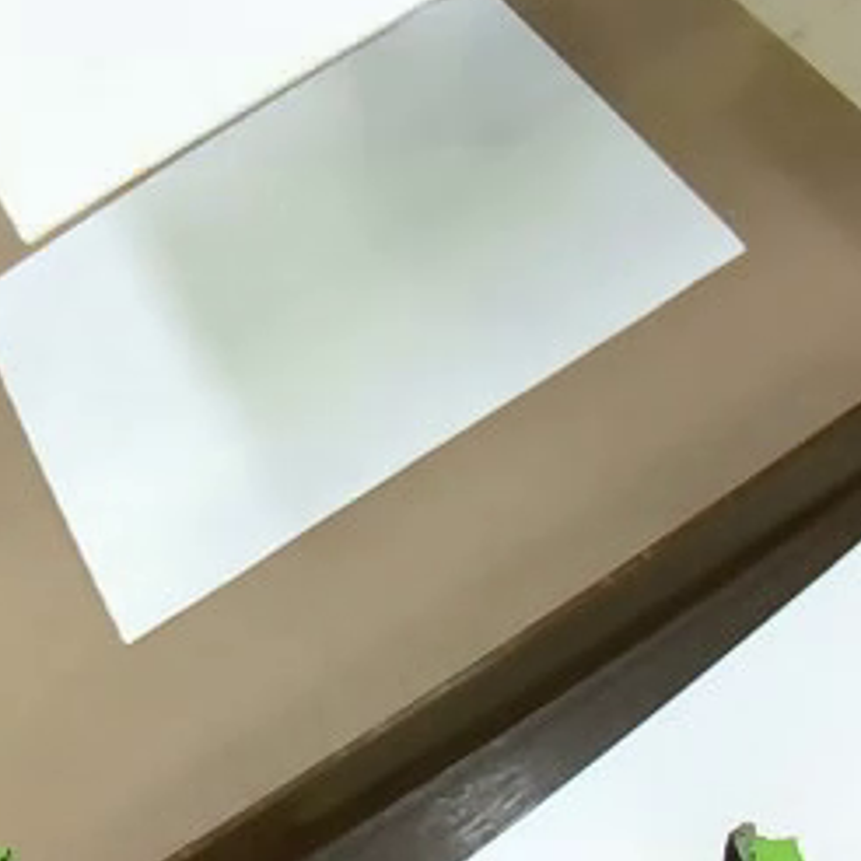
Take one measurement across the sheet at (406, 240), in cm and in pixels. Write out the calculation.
True span ≈ 29.3 cm
Edges: (47, 470), (610, 111)
Span in pixels = √((610 - 47)² + (470 - 111)²) = 668 px
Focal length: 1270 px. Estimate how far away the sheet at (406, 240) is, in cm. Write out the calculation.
Distance from the camera = focal length · true span / span in pixels = 1270 · 29.3 / 668 = 55.7 cm
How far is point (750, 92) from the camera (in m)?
0.522
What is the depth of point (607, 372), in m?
0.485
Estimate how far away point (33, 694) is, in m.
0.497
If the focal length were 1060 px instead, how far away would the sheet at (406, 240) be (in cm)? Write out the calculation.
Distance from the camera = focal length · true span / span in pixels = 1060 · 29.3 / 668 = 46.5 cm
